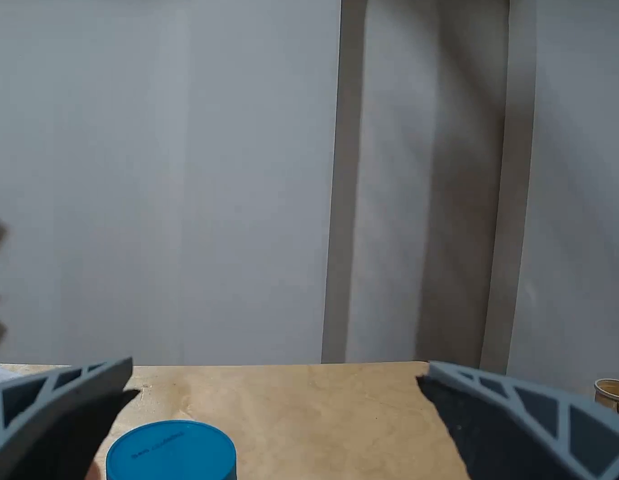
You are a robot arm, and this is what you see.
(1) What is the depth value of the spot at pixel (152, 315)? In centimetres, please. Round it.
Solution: around 162 centimetres
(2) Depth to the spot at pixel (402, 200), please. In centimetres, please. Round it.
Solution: around 180 centimetres
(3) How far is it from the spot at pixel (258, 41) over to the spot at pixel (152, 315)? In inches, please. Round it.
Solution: around 41 inches
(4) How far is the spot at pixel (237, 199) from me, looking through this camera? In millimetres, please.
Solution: around 1454 millimetres
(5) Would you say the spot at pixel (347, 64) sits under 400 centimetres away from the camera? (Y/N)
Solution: Y
